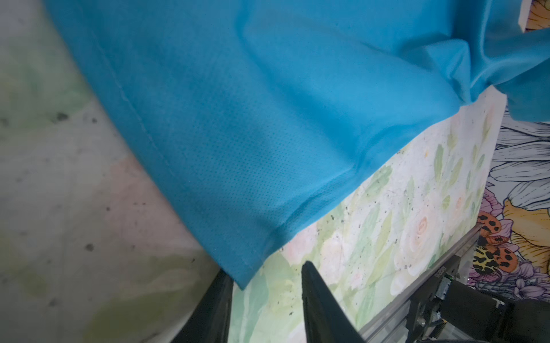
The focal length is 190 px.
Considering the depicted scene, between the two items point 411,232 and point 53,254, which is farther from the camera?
point 411,232

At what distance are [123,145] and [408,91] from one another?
0.474ft

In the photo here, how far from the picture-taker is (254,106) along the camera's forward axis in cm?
7.6

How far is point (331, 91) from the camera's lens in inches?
3.51

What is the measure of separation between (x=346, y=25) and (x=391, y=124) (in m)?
0.071

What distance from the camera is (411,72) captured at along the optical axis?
4.39 inches

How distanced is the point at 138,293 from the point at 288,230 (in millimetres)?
70

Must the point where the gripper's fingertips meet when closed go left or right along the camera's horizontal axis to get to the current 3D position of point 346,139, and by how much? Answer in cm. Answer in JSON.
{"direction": "right", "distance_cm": 4.6}

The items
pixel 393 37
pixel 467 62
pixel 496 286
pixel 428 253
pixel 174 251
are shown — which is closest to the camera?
pixel 174 251

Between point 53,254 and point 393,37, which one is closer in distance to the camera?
point 53,254

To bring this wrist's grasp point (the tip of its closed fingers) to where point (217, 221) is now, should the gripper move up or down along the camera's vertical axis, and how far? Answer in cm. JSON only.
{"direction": "up", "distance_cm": 2.8}

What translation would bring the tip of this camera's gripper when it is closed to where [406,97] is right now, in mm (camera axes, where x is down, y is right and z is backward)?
(-89, 83, -21)

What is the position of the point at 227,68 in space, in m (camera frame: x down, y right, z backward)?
(-0.033, -0.015, -0.069)

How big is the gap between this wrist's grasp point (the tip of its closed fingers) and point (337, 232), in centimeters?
7.3

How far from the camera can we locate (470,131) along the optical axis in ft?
0.966

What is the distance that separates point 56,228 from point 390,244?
0.247 m

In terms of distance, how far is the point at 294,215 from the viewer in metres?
0.106

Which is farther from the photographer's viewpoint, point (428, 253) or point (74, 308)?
point (428, 253)

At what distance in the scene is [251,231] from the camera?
0.094 meters

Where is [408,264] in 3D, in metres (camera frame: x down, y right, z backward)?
(0.119, 0.180, -0.246)

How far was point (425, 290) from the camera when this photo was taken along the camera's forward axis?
0.288m

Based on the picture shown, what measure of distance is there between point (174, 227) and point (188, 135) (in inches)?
1.44

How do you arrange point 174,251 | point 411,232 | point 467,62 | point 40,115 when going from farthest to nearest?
point 411,232 > point 467,62 > point 174,251 > point 40,115

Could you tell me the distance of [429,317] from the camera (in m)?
0.298

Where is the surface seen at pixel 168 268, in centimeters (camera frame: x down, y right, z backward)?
(4.1, -4.2, -8.1)

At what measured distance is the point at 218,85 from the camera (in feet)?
0.229

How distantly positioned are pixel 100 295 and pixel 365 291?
210 mm
